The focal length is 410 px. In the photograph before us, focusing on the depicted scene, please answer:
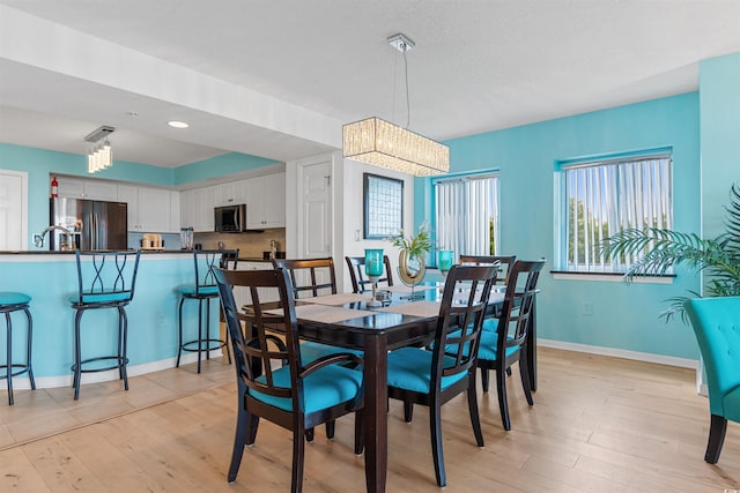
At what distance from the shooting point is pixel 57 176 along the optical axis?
19.5 feet

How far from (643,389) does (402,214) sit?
316 cm

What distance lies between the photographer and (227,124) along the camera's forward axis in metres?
3.53

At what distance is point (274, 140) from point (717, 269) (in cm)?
376

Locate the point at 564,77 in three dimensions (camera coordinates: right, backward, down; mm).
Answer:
(1552, -3277, -1345)

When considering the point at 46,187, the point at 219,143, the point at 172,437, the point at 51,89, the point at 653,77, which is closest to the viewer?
the point at 172,437

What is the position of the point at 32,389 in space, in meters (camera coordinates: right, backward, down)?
(-2.44, -2.98, 1.04)

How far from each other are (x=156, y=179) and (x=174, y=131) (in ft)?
11.4

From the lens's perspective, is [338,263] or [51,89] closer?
[51,89]

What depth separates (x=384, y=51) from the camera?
2822 millimetres

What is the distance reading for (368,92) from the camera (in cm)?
361

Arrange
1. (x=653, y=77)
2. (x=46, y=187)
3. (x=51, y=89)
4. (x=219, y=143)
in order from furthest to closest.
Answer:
(x=46, y=187), (x=219, y=143), (x=653, y=77), (x=51, y=89)

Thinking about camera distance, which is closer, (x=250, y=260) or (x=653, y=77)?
(x=653, y=77)

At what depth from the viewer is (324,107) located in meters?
4.00

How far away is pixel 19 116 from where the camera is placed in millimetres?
4195

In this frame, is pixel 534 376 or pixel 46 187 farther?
pixel 46 187

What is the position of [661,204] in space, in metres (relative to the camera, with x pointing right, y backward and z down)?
(2.67, -3.76, -0.38)

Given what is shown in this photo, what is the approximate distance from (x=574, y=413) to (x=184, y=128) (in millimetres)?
3750

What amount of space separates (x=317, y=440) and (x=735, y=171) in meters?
3.31

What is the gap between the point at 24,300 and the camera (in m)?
2.76

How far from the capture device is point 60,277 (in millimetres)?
3088

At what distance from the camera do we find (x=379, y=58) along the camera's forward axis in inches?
115

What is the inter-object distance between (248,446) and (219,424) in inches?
15.4
